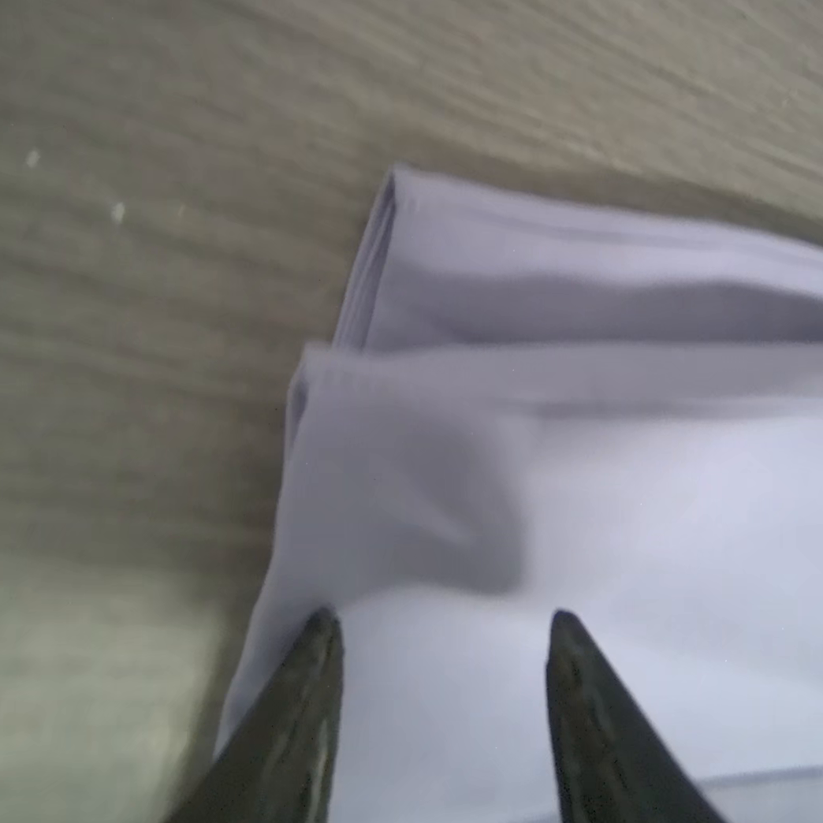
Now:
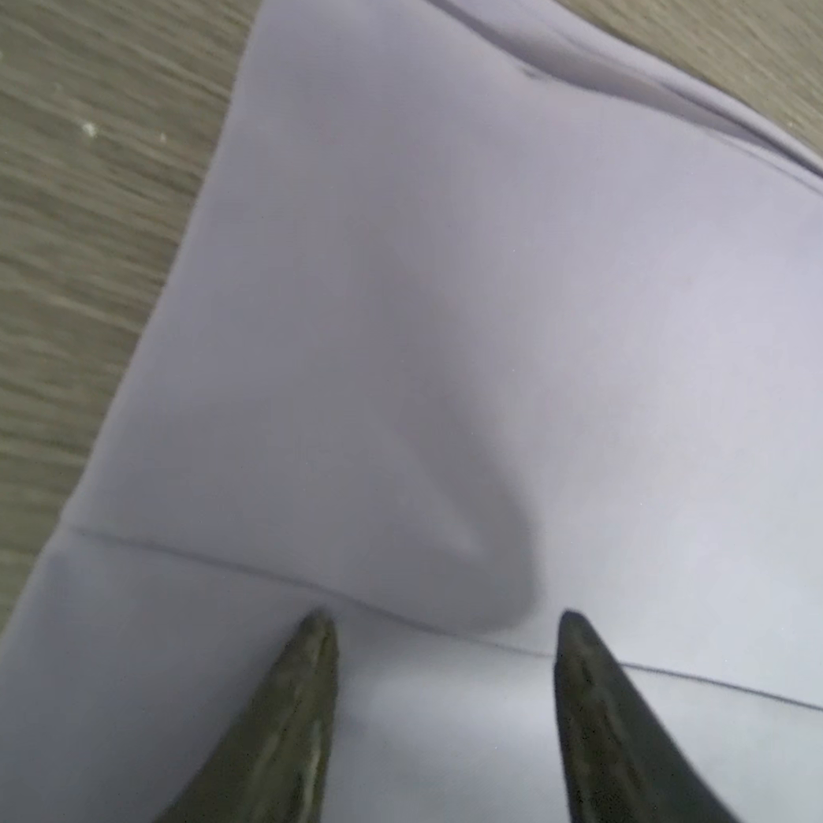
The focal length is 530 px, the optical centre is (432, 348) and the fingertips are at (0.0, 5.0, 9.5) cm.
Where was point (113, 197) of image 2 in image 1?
[144, 268]
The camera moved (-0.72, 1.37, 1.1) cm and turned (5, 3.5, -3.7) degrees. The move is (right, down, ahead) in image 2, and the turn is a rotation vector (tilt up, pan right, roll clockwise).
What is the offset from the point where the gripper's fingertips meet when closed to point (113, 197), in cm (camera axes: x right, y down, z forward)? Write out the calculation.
Same point in image 1: (144, 268)
Lens distortion: small
Without the rotation = (144, 268) rotated by (-5, -3.5, 3.7) degrees = (109, 293)
Disparity in y = 293 − 197 = 96 px
Pixels from centre = 293 − 348 = -55 px
Depth = (focal length × move down − pixels from centre × move ahead) / disparity = (530 × 1.37 − (-55) × 1.1) / 96 = (726.1 − (-60.5)) / 96 = 786.6 / 96 = 8.2 cm
Right of the camera ≈ -5.0 cm
Down from the camera ≈ -2.2 cm
From the fingertips = (right, down, depth) − fingertips = (-5.0, -2.2, 8.2) − (0.0, 5.0, 9.5) = (-5.0, -7.2, -1.3) cm
Between the fingers? no
